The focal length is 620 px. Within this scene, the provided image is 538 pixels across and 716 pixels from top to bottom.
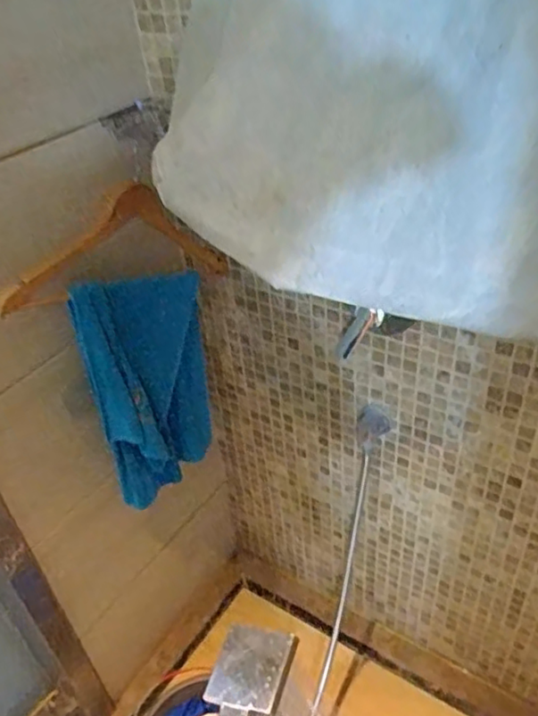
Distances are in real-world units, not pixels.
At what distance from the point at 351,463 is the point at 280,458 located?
0.618ft

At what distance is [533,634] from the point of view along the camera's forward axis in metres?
1.192

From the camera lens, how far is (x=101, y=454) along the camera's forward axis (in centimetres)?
111.1

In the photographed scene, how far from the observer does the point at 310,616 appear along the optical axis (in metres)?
1.550

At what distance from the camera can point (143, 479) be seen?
3.632ft

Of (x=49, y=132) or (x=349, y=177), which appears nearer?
(x=349, y=177)

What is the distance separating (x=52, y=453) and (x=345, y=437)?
0.528 m

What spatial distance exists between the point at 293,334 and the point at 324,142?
517 millimetres

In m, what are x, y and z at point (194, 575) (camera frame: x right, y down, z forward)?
(-0.182, 0.536, 1.511)

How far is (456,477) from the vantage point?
3.560 feet

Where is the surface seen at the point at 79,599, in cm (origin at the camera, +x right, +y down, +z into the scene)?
(-37.5, 48.0, 122.1)

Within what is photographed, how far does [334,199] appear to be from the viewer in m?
0.643

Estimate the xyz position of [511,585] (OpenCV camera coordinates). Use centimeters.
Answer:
(45.6, 42.9, 114.8)

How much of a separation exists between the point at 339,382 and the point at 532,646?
67.3 centimetres

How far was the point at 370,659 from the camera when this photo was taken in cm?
142.3

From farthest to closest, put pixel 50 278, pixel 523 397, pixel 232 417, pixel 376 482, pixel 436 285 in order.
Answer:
1. pixel 232 417
2. pixel 376 482
3. pixel 523 397
4. pixel 50 278
5. pixel 436 285

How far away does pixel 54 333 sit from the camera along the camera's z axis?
89.4cm

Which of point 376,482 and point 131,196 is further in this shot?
point 376,482

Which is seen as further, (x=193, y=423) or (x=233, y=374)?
(x=233, y=374)

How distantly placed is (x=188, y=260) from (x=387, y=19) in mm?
601

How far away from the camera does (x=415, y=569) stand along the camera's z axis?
1301 millimetres

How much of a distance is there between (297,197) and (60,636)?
105.7 centimetres

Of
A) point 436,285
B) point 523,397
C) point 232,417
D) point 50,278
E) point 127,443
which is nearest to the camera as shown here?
point 436,285
